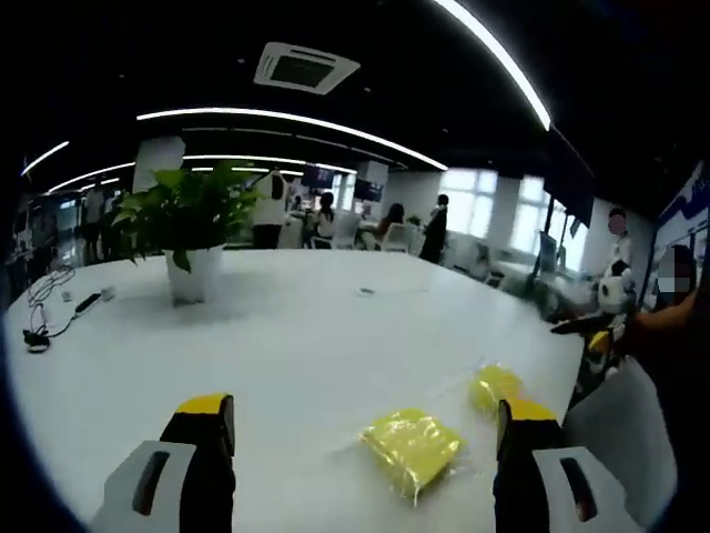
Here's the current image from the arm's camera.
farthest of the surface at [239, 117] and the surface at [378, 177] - The surface at [378, 177].
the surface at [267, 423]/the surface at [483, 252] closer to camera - The surface at [267, 423].
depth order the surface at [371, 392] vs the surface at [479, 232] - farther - The surface at [479, 232].
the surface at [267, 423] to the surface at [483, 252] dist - 15.3 ft.
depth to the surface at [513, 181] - 12.0 ft.
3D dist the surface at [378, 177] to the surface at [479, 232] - 10.1 ft.
